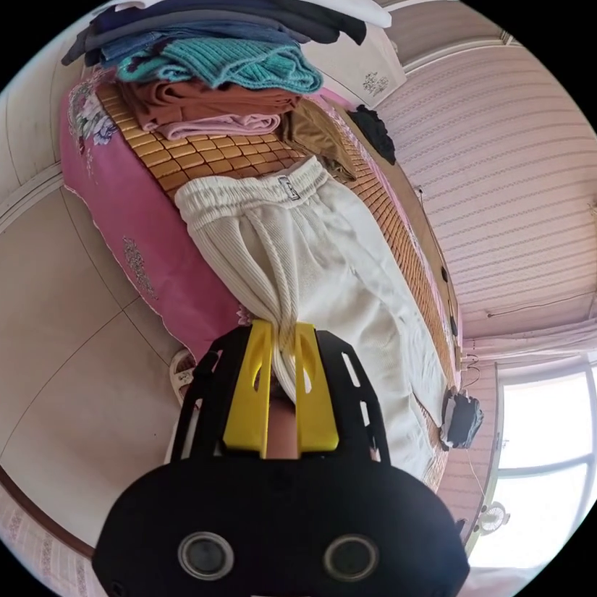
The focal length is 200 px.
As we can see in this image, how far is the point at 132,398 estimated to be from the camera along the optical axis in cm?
46.8

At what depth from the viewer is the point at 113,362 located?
45.9cm

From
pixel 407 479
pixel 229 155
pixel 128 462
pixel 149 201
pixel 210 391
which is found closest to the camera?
pixel 407 479

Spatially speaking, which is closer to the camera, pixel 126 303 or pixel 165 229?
pixel 165 229

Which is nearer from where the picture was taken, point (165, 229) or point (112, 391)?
point (165, 229)

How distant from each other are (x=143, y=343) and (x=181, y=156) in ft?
1.93

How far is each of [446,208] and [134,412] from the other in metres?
2.47

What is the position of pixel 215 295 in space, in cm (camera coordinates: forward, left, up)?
(23.2, 10.0, 0.5)

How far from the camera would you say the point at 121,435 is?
1.307 feet

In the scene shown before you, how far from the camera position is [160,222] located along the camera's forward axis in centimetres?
20.6

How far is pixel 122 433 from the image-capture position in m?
0.40

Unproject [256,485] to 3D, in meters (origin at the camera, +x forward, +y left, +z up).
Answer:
(0.039, 0.011, -0.049)

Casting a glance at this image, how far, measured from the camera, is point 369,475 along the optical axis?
1.65 inches

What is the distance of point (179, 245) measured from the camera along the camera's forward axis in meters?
0.21

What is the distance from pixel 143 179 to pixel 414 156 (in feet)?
6.64

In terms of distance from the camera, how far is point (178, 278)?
22.6cm

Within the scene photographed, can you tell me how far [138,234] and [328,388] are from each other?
29.5cm

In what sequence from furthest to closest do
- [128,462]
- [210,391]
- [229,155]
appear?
[128,462], [229,155], [210,391]

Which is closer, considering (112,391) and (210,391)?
(210,391)

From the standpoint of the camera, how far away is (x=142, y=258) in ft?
0.79

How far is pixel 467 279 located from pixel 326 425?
8.149 feet

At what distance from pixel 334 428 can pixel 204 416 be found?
4.7 cm

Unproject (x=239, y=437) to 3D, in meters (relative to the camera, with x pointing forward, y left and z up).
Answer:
(0.055, 0.019, -0.045)
